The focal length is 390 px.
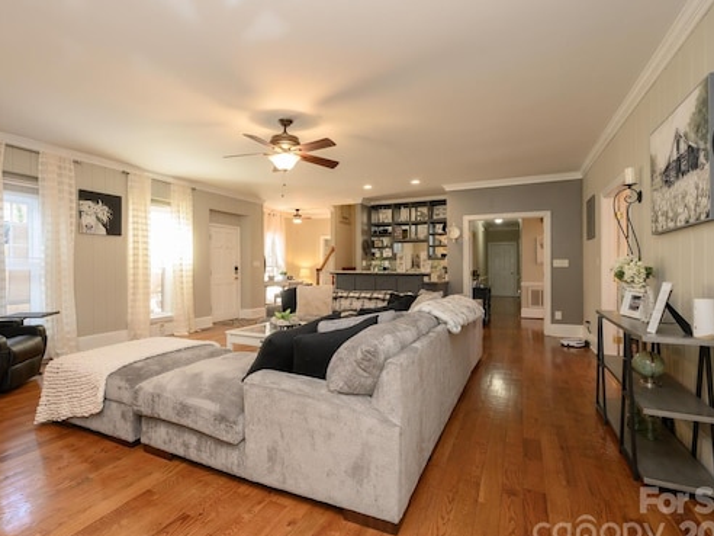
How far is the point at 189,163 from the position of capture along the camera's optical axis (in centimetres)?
522

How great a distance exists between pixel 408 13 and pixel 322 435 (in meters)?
2.25

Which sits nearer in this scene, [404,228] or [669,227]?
[669,227]

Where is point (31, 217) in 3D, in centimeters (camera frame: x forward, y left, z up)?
(436, 389, 61)

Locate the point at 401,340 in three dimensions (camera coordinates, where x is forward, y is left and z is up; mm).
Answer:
(2037, -217, -370)

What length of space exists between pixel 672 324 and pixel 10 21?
4.22 meters

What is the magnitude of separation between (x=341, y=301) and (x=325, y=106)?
117 inches

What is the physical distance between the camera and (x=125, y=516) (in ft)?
5.61

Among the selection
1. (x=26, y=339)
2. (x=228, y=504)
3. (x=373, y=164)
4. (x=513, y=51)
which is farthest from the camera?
(x=373, y=164)

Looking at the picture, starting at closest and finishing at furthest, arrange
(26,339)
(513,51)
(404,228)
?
(513,51), (26,339), (404,228)

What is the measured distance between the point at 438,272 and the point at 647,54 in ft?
17.8

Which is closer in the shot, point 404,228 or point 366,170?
point 366,170

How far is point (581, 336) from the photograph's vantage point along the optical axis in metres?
6.30

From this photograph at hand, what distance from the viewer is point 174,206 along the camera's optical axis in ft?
20.2

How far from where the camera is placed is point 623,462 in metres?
2.39

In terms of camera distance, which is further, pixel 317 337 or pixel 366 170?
pixel 366 170

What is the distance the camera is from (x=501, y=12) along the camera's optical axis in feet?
7.29

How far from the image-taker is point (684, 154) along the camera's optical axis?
2.38 meters

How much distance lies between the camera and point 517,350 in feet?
17.5

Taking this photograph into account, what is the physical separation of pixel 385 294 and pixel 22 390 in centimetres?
418

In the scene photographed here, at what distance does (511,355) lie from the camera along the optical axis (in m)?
5.07

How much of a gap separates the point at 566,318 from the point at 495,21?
528cm

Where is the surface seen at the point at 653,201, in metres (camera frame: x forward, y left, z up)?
(2.89, -2.03, 0.46)
